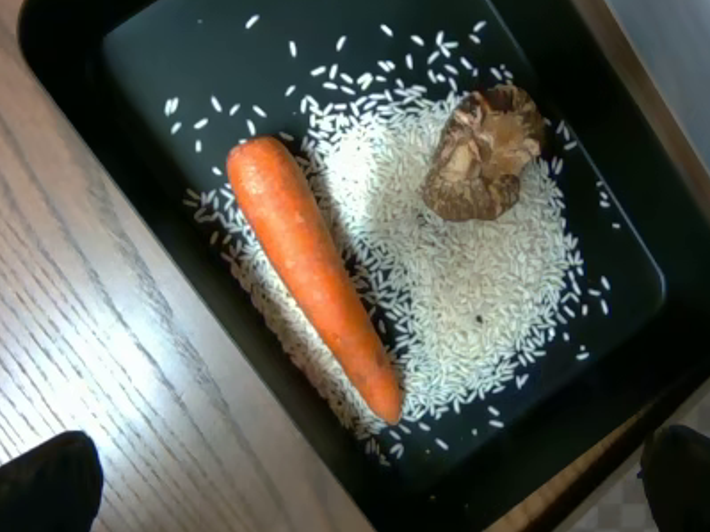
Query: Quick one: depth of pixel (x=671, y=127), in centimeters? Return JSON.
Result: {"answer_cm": 27.0}
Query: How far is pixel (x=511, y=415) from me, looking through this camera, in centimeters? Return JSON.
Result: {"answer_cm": 27.3}
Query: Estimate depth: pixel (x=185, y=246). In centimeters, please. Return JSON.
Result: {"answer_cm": 24.9}
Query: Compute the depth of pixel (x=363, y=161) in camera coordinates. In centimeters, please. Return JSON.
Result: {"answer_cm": 25.6}
